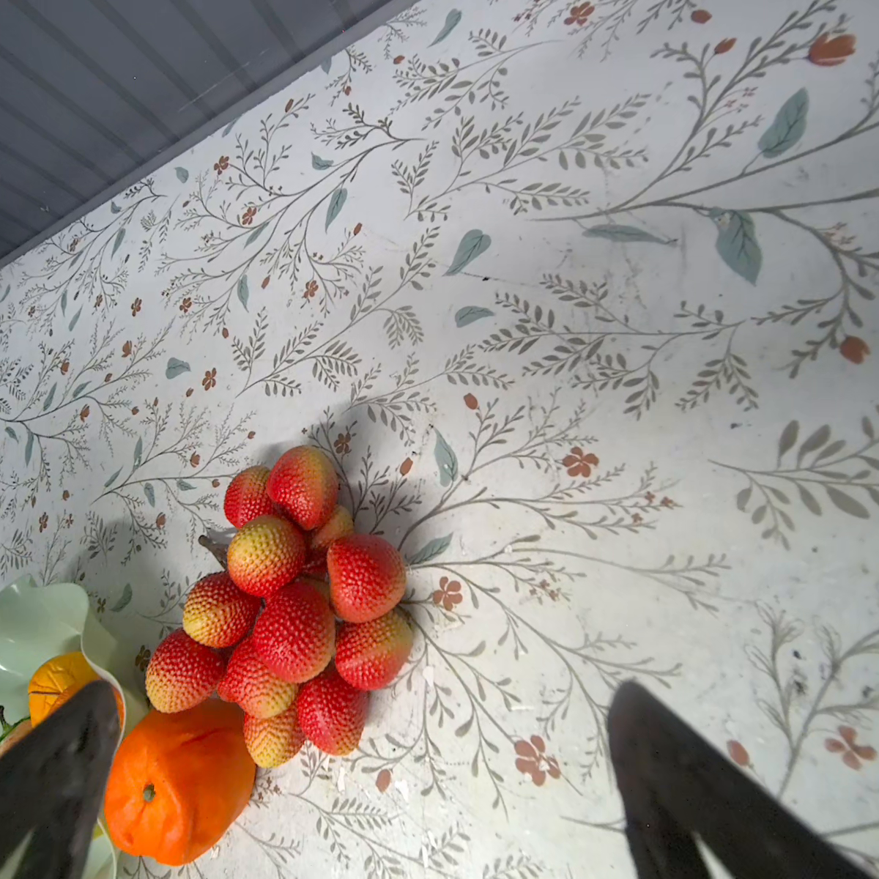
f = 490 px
remaining TCP advance to the pale green fruit bowl seen at (x=35, y=624)?

approximately 8.4 in

how far forward along the gripper's pointing direction is the red-green strawberry-like fruit seen at (x=362, y=559) relative to the finger tips

approximately 4.6 in

Which way is the pale green fruit bowl seen at (x=35, y=624) from the gripper, left or right?

left

